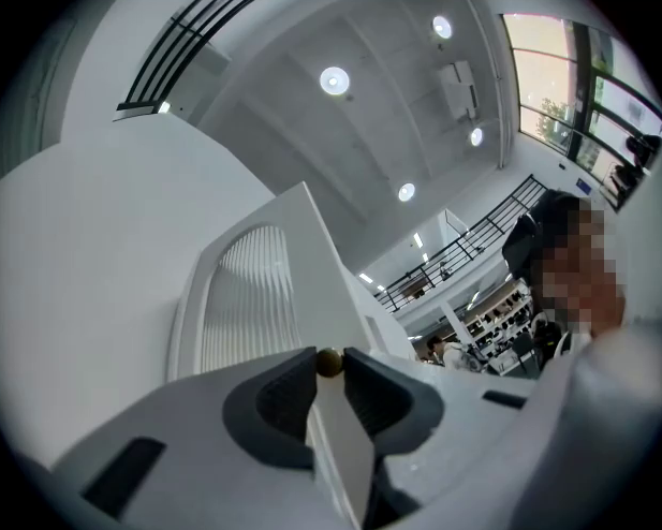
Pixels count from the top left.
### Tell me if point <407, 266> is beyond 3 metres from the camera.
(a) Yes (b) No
(a)

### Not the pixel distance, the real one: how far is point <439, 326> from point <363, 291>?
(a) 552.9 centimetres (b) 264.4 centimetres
(a)

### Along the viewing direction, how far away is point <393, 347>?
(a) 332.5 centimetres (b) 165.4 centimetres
(b)

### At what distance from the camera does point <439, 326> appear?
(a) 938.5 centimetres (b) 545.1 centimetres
(b)

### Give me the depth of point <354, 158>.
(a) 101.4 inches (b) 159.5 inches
(b)

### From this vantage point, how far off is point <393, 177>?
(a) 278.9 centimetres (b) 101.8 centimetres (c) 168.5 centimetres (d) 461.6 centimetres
(d)

